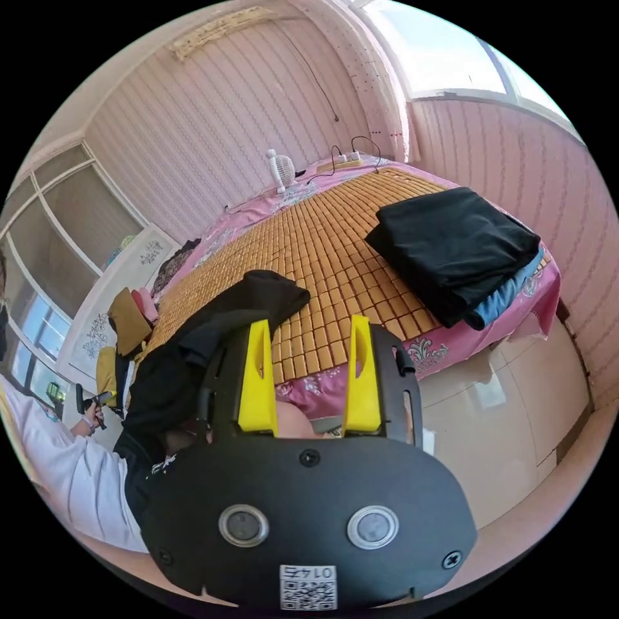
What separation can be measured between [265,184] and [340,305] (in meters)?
1.832

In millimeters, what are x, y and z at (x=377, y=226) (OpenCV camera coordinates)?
(133, -178, 321)

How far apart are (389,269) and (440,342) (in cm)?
16.6

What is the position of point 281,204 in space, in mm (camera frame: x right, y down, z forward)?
(-164, -621, 894)

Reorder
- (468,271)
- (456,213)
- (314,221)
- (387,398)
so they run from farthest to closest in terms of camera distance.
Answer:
(314,221)
(456,213)
(468,271)
(387,398)

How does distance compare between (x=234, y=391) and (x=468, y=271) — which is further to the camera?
(x=468, y=271)

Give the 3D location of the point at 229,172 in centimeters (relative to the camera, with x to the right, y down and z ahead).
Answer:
(-79.7, -141.1, 134.5)

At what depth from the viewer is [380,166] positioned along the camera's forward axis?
2.293 ft

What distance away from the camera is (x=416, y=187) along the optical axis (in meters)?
0.467

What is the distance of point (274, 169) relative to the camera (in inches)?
36.06

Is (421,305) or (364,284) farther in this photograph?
(364,284)

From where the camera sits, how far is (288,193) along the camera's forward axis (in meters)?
0.983

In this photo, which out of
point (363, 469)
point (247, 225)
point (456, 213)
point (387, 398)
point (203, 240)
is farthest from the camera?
point (203, 240)

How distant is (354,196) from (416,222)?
0.428 m

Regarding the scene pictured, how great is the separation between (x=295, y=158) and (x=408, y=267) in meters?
1.830

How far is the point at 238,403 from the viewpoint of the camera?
64 mm

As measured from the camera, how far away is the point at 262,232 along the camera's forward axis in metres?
0.762

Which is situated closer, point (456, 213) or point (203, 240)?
point (456, 213)

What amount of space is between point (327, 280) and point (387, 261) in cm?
13.2

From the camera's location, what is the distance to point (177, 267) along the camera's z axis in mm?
1228

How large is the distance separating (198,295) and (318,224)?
0.579 metres

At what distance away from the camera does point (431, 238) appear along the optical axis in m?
0.248

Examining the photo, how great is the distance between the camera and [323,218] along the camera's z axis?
22.67 inches
